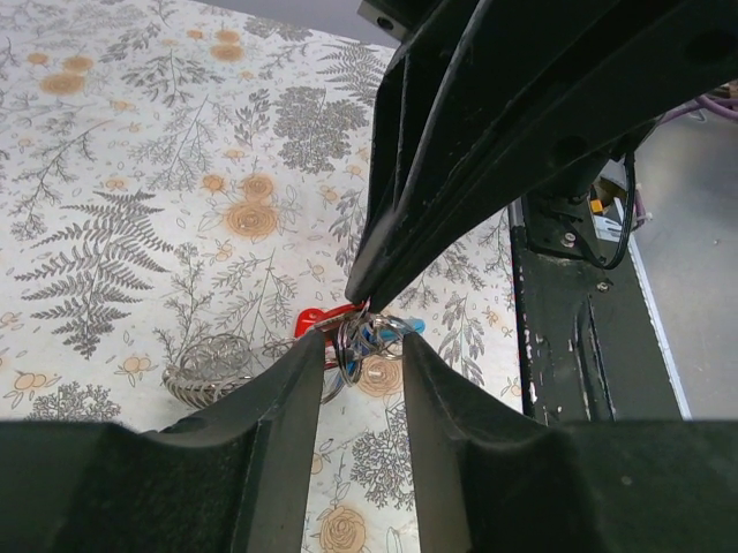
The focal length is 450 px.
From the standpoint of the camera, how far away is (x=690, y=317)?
15.75 inches

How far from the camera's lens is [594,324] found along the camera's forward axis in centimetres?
37.4

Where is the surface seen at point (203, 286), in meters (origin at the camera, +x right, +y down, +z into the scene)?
(-0.126, 0.003, 0.336)

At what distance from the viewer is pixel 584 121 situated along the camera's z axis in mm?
98

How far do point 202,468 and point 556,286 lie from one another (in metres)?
0.39

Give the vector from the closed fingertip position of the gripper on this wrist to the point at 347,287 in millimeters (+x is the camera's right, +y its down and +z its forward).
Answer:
(-4, -17, 3)

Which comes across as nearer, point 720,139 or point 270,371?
point 270,371

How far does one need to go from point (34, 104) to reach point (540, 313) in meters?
0.51

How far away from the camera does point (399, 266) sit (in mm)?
137

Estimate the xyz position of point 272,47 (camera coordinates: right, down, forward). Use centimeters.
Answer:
(-12.5, -29.7, 56.3)

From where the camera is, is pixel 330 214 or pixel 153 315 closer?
pixel 153 315

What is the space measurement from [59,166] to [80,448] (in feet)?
1.45

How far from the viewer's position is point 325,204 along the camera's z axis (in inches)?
16.14

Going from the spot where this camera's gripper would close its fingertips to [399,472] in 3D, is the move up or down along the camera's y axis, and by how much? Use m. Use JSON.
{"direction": "down", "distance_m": 0.100}

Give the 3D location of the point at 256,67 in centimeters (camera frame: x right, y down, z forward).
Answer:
(-13.7, -25.6, 52.9)

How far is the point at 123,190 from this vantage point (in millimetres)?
378

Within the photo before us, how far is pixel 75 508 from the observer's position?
30 mm

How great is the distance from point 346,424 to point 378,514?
57 millimetres

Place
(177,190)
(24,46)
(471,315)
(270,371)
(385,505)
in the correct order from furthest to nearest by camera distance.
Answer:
(24,46) → (177,190) → (471,315) → (385,505) → (270,371)

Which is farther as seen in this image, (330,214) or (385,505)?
(330,214)

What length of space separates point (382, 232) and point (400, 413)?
0.20m

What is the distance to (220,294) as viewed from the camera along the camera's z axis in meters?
0.33

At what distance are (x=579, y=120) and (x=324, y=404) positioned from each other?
244mm

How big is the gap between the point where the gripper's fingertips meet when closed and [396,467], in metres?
0.17

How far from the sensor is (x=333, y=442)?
0.928 ft

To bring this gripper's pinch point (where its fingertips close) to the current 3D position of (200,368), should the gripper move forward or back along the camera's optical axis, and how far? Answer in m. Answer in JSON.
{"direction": "forward", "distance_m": 0.147}

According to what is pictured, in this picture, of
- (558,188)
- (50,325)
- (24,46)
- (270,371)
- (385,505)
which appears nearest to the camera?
(270,371)
